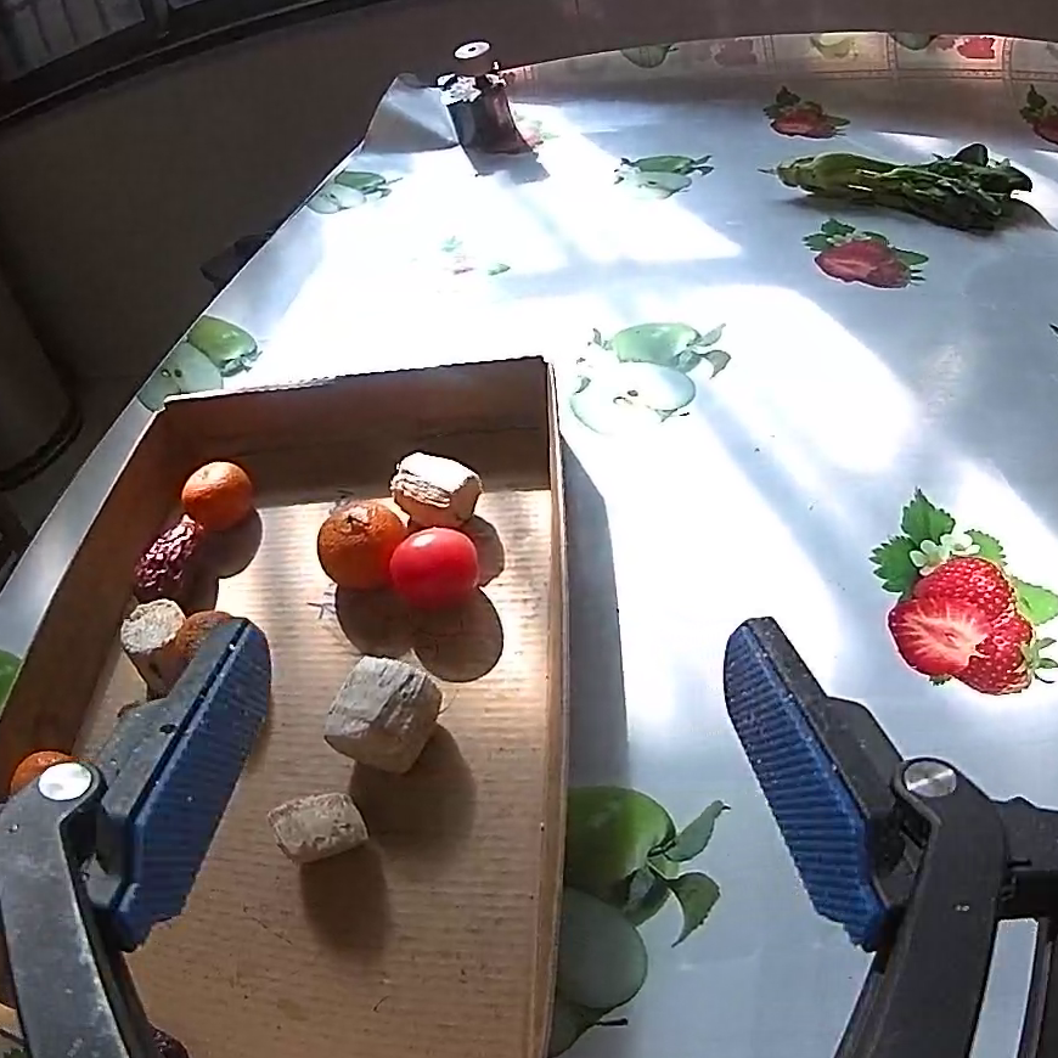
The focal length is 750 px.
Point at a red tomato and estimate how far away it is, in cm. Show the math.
Pixel: (435, 567)
Opposite edges: (388, 568), (479, 568)
Size in pixels = 479 − 388 = 91 px
True size ≈ 3.3 cm
Depth = focal length × true size ÷ size in pixels = 750 × 3.3 ÷ 91 = 27.2 cm
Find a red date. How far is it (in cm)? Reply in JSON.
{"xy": [168, 556], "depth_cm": 28.6}
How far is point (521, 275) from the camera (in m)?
0.462
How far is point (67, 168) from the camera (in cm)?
153.3
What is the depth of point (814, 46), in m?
0.596
